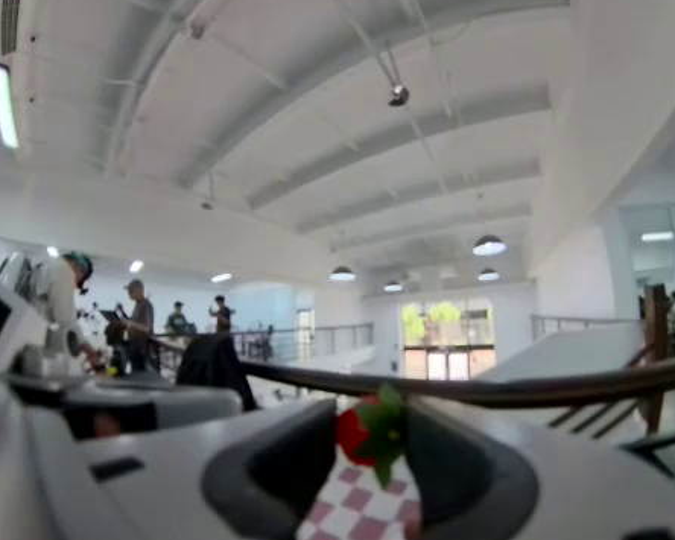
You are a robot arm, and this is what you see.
camera depth of pixel column 529, row 148: 9.0 ft.
pixel column 353, row 143 camera range: 11.0 ft.
depth to pixel column 382, row 209: 15.9 ft.
pixel column 455, row 213 distance from lens: 16.2 ft.
farther from viewpoint pixel column 493, row 178 vs pixel column 429, row 130: Pixel column 493, row 178.
distance camera to pixel column 379, row 231: 20.3 ft.
